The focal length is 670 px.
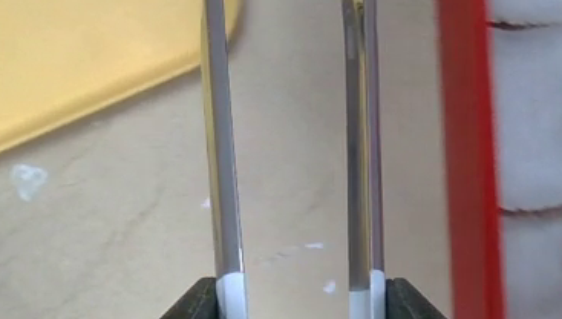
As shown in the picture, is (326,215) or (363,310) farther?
(326,215)

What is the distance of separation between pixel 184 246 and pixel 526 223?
0.16 m

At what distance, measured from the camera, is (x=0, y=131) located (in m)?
0.31

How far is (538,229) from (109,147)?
0.20 m

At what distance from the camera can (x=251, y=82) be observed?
0.32m

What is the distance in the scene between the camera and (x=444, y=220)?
319mm

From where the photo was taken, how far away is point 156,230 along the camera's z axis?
31.8cm

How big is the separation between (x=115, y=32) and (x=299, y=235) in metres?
0.12

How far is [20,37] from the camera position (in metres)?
0.31

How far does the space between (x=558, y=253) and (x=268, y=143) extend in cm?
14.6

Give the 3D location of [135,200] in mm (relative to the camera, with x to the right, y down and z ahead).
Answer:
(-68, 20, 317)

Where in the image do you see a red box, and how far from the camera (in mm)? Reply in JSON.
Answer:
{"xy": [460, 72], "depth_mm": 283}

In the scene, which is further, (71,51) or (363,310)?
(71,51)

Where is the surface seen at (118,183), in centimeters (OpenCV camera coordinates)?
(-7.6, 1.2, 31.7)

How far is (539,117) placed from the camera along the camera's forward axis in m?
0.30

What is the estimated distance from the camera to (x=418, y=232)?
1.048 feet

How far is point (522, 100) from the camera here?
30.5 cm
